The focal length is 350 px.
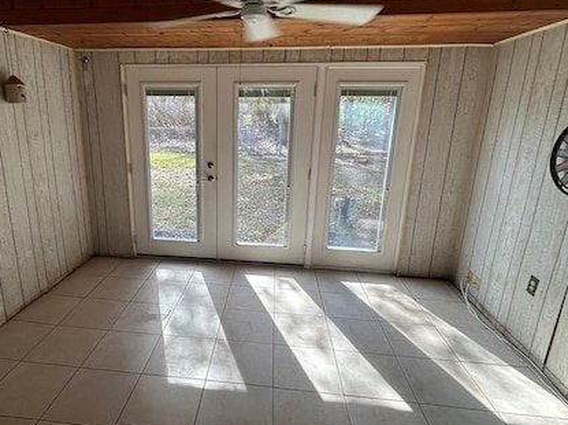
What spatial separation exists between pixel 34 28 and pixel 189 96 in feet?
4.58

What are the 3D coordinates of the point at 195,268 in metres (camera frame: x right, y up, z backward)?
(-0.96, -0.58, -3.52)

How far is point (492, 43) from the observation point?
3.12 metres

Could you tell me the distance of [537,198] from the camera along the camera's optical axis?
262 centimetres

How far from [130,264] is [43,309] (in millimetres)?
1027

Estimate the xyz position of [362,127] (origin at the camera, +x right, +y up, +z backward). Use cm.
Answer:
(69, 81, -340)

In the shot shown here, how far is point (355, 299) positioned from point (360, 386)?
3.45 ft

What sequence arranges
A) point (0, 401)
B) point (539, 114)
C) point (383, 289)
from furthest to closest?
point (383, 289) > point (539, 114) > point (0, 401)

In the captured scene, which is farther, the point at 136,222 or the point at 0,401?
the point at 136,222

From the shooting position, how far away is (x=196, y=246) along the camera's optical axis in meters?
3.70

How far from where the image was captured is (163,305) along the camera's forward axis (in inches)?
110

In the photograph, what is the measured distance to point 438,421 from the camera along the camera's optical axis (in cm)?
200

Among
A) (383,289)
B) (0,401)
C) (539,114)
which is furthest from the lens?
(383,289)

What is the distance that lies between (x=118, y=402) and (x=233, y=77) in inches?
109

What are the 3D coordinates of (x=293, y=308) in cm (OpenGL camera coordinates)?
(4, -79, -294)

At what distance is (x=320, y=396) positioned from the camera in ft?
6.75

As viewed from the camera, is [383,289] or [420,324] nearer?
[420,324]

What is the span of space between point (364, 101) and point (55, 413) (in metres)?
3.30

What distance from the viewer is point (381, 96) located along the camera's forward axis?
3.34 meters

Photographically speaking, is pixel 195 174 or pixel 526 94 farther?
pixel 195 174

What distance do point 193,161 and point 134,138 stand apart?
0.66 metres

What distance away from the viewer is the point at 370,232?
3689mm

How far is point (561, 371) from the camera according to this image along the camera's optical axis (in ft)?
7.74
